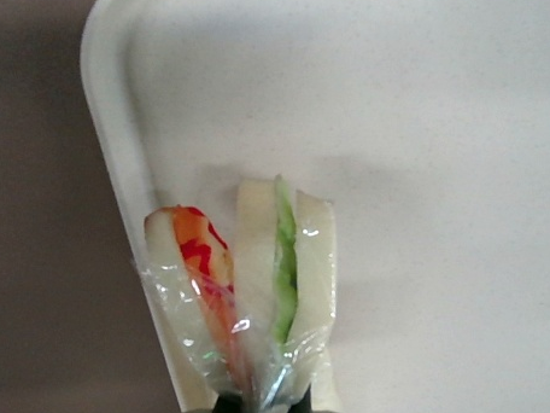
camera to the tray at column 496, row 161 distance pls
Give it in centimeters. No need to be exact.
It's 17 centimeters away.
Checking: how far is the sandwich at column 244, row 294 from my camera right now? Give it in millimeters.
Somewhere near 133 millimeters.
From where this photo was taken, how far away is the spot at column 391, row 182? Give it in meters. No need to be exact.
The camera is 0.18 meters from the spot at column 391, row 182.
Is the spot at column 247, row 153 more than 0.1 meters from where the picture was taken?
yes
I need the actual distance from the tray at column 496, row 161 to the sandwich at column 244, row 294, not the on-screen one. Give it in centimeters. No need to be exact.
About 11 centimeters, straight-line.
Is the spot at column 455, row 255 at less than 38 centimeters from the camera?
yes
